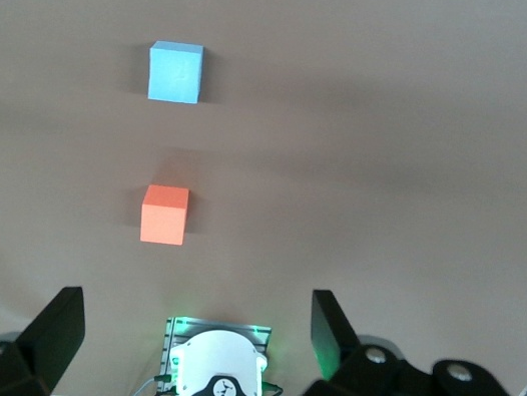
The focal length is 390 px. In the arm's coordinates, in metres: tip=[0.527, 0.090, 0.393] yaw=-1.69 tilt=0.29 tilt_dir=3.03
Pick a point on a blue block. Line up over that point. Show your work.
Blue block: at (176, 62)
Going straight down, the gripper lands at: (214, 85)
Error right in the picture ~ -0.042 m
Error up in the picture ~ 0.041 m
Picture right, in the arm's axes = (cos(yaw), sin(yaw)) = (cos(-1.69), sin(-1.69)) = (-0.119, -0.993)
Picture up, in the arm's axes = (-sin(yaw), cos(yaw)) = (0.993, -0.119)
Move = error right * picture right + error up * picture up = -0.042 * (-0.119, -0.993) + 0.041 * (0.993, -0.119) = (0.046, 0.037) m
Goal = tip + move = (0.527, 0.090) + (0.046, 0.037) = (0.573, 0.127) m
Length of the move = sqrt(0.046**2 + 0.037**2) = 0.059 m
Already lined up (within 0.02 m)? 0.059 >= 0.02, so no
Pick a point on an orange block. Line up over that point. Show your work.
Orange block: at (165, 205)
Going straight down, the gripper lands at: (214, 85)
Error right in the picture ~ -0.072 m
Error up in the picture ~ -0.158 m
Picture right, in the arm's axes = (cos(yaw), sin(yaw)) = (cos(-1.69), sin(-1.69)) = (-0.119, -0.993)
Picture up, in the arm's axes = (-sin(yaw), cos(yaw)) = (0.993, -0.119)
Move = error right * picture right + error up * picture up = -0.072 * (-0.119, -0.993) + (-0.158) * (0.993, -0.119) = (-0.148, 0.090) m
Goal = tip + move = (0.527, 0.090) + (-0.148, 0.090) = (0.379, 0.180) m
Length of the move = sqrt((-0.148)**2 + 0.090**2) = 0.173 m
Already lined up (within 0.02 m)? 0.173 >= 0.02, so no
